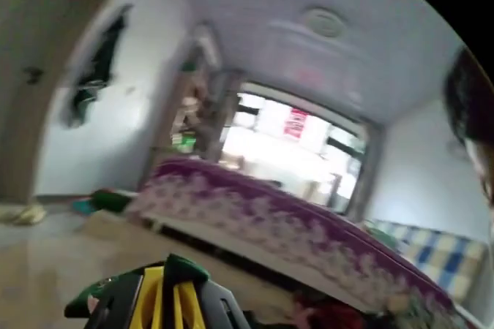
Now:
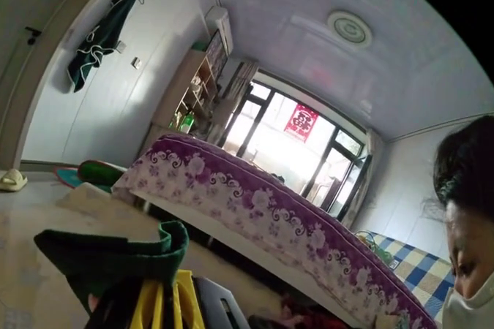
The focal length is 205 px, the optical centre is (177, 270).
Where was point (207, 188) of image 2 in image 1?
[210, 203]
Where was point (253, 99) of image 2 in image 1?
[246, 109]
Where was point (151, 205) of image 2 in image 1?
[161, 225]
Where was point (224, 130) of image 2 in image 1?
[221, 144]
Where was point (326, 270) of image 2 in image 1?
[330, 262]
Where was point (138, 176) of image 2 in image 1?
[146, 199]
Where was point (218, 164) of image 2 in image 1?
[217, 180]
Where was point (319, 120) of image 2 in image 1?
[312, 119]
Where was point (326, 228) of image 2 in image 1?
[324, 223]
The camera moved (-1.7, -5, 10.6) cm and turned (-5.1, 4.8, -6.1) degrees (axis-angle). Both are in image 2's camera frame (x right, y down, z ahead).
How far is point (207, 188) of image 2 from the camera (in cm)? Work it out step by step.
Same point in image 1: (210, 203)
Lens distortion: small
Corrected for the turn = (210, 203) rotated by (5.1, -4.8, 6.1) degrees = (201, 186)
Disparity in x = 201 − 207 = -6 px, too small to triangulate
Estimated depth ≈ 111.4 cm
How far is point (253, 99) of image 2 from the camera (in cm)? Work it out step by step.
Same point in image 1: (246, 109)
Lens distortion: too large to triangulate
Estimated depth ≈ 344.5 cm
